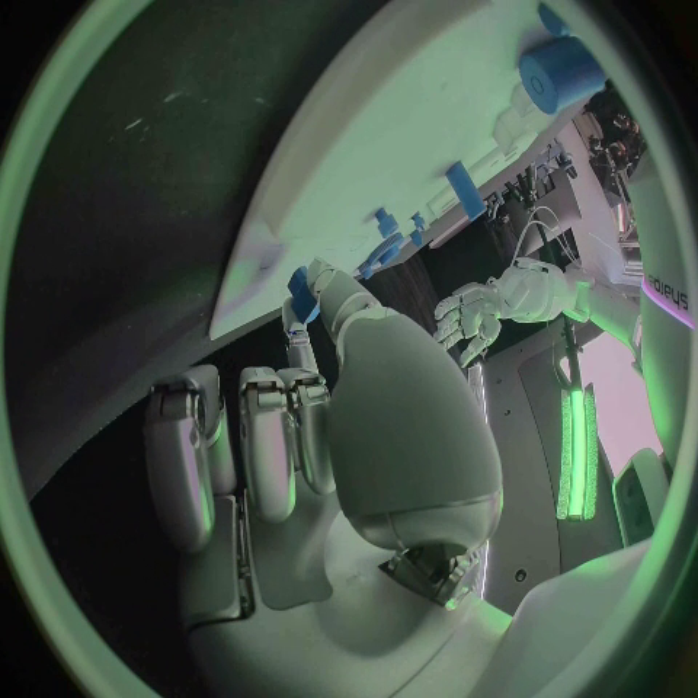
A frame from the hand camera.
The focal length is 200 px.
Q1. How far away does the spot at [423, 138] sit from the point where this was shot?
[A] 0.034 m [B] 0.018 m [C] 0.122 m [D] 0.065 m
A1. [D]

Q2. How far away does the spot at [266, 185] sit from the point where this was shot?
[A] 0.122 m [B] 0.063 m
A2. [B]

Q3. How far away does the spot at [255, 231] sit from the point where this was shot?
[A] 0.022 m [B] 0.011 m [C] 0.042 m [D] 0.081 m
A3. [D]

Q4. How far away does the spot at [428, 151] sit from the point where this was shot?
[A] 0.123 m [B] 0.077 m
A4. [B]

Q5. How far away does the spot at [458, 298] sit from the point where this was shot?
[A] 0.371 m [B] 0.854 m [C] 0.562 m
A5. [A]

Q6. How far away does the spot at [279, 297] sit from the point where this was shot?
[A] 0.185 m [B] 0.087 m [C] 0.392 m
A6. [A]

Q7. please estimate depth for the spot at [247, 297]
[A] 0.075 m [B] 0.134 m [C] 0.042 m [D] 0.023 m
A7. [B]

Q8. Find the distance between the spot at [423, 138] and the spot at [458, 298].
[A] 0.371 m [B] 0.561 m
A8. [A]

